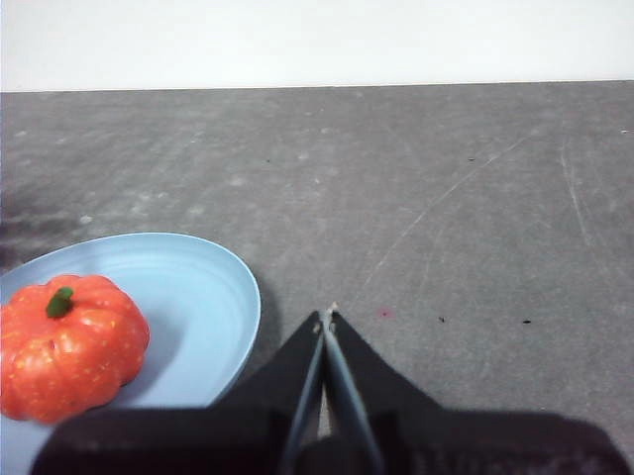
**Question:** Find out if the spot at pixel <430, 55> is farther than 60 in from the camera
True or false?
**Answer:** false

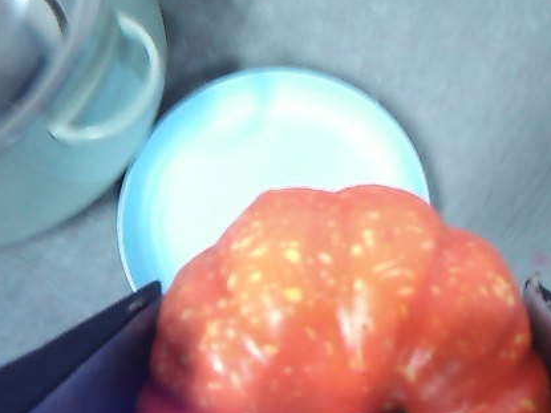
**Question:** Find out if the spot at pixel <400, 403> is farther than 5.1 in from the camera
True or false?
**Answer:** false

